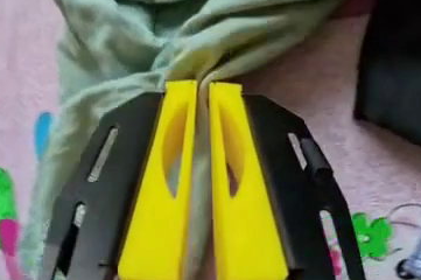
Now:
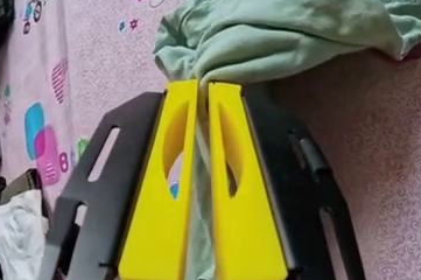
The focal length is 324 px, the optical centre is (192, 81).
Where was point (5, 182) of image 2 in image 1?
out of view
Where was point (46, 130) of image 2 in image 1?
out of view
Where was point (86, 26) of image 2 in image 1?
out of view
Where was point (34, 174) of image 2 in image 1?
out of view
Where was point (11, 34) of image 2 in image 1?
out of view
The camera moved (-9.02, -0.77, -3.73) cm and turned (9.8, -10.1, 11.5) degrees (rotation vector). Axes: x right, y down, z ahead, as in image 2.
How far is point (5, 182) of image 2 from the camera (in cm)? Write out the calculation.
In image 1: out of view, so can't triangulate
Depth by eye ≈ 110.4 cm
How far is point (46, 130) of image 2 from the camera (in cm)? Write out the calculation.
In image 1: out of view, so can't triangulate
Depth by eye ≈ 83.9 cm
